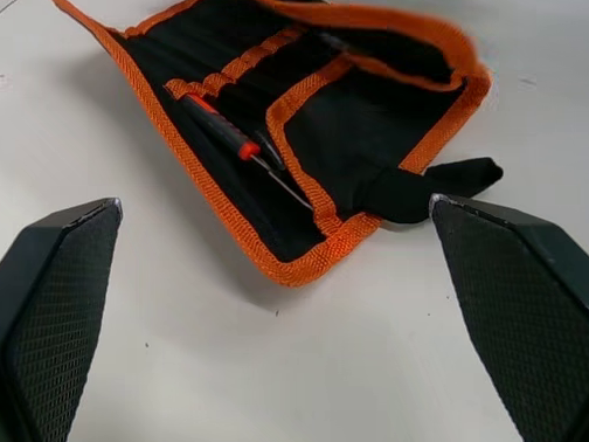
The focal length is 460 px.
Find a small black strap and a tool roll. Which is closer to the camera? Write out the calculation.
Small black strap: pixel (399, 193), depth ≈ 18.1 cm
Tool roll: pixel (305, 109), depth ≈ 21.3 cm
Depths: 18.1 < 21.3
Answer: small black strap
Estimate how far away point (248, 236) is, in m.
0.165
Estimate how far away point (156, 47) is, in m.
0.246
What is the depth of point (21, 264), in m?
0.067
